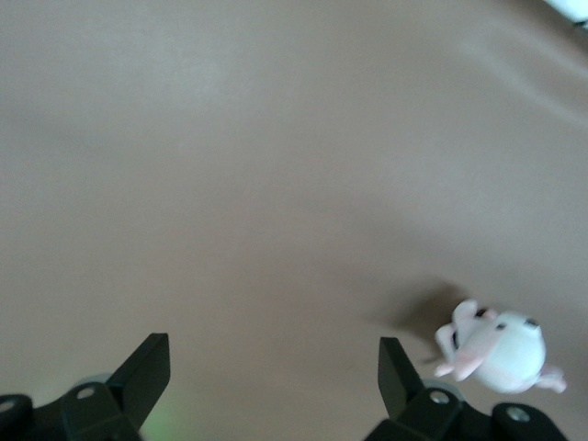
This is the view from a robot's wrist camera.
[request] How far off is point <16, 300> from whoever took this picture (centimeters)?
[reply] ~59.2 cm
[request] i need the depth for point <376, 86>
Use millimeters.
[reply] ~519 mm
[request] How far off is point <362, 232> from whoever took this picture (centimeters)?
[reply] ~57.2 cm
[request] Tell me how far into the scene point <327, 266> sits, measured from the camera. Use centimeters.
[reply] ~58.5 cm
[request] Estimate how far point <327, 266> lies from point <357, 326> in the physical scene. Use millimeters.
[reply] ~122 mm
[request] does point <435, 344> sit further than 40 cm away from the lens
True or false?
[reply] True
